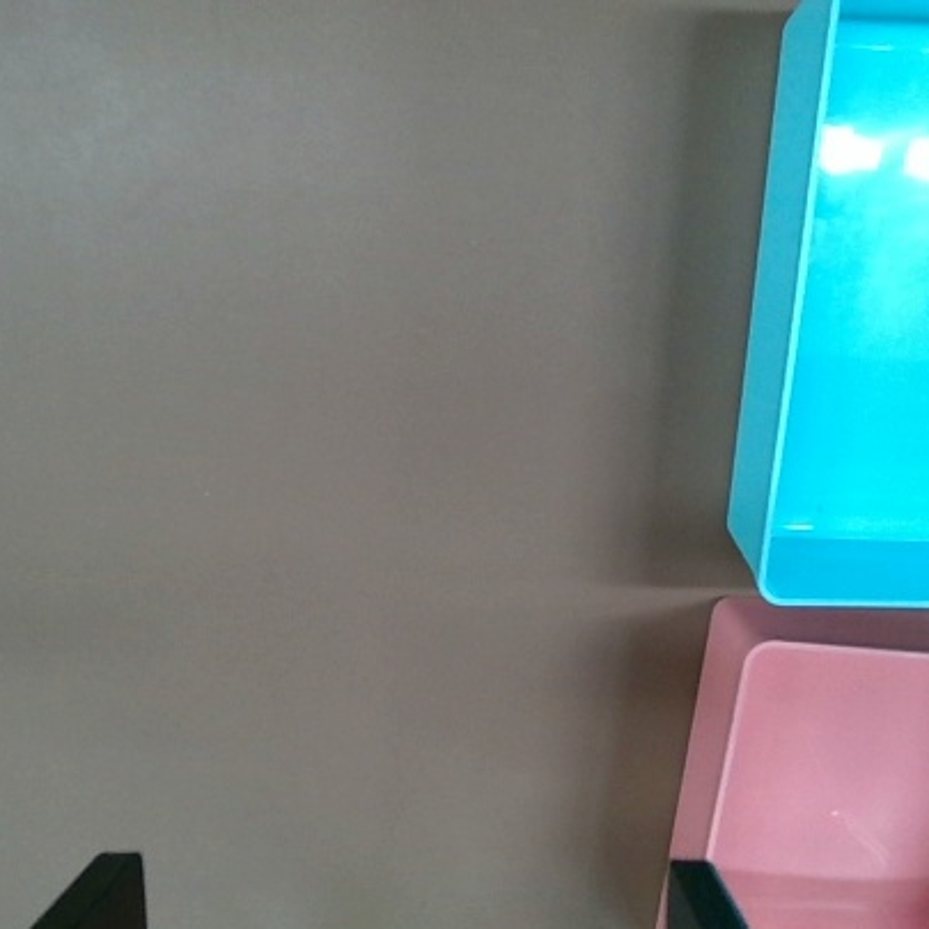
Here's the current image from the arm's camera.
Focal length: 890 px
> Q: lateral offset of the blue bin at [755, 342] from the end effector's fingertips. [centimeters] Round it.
right 17 centimeters
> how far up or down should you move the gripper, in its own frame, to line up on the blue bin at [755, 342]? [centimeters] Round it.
up 14 centimeters
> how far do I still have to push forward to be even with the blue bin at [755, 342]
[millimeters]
347 millimeters
